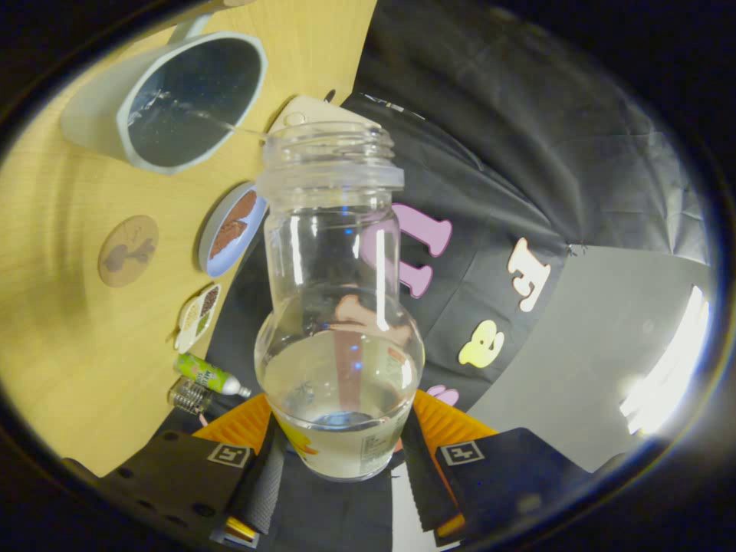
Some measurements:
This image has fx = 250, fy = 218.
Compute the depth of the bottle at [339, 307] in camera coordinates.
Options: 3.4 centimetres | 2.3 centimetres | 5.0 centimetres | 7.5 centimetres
7.5 centimetres
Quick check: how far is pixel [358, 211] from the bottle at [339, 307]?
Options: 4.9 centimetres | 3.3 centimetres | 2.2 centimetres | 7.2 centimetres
3.3 centimetres
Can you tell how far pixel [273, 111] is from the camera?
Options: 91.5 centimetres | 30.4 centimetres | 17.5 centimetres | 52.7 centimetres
30.4 centimetres
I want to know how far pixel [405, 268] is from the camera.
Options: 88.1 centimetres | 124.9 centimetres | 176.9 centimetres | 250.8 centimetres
88.1 centimetres
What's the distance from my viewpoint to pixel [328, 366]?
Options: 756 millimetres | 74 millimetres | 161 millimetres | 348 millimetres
74 millimetres
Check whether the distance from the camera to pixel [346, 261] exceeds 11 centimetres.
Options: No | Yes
No
